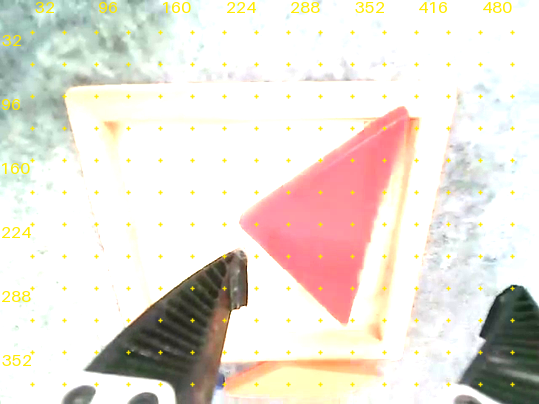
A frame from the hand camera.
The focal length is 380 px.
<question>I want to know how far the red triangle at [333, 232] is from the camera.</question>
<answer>147 millimeters</answer>
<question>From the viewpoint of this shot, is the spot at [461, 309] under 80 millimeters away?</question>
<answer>no</answer>
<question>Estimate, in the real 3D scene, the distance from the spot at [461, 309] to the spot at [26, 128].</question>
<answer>195 millimeters</answer>
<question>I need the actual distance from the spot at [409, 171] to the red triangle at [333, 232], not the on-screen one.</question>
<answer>35 millimeters</answer>
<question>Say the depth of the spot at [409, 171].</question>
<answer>137 millimeters</answer>
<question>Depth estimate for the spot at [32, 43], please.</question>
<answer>122 millimeters</answer>
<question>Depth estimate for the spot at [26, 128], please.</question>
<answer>134 millimeters</answer>
